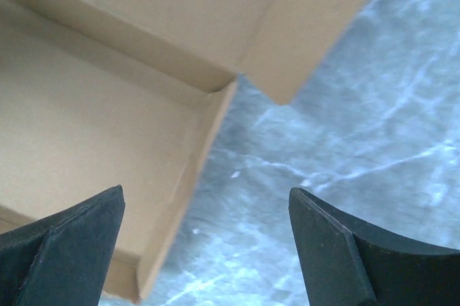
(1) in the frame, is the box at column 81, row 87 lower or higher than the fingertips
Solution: In the frame, the box at column 81, row 87 appears higher than the fingertips.
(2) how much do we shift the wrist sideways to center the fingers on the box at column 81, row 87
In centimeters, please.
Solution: Around 12.0 centimetres to the left.
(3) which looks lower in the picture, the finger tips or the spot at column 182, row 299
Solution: In the picture, the spot at column 182, row 299 appears lower than the finger tips.
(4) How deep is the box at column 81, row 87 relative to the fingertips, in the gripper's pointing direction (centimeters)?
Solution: 13.9 centimetres more.
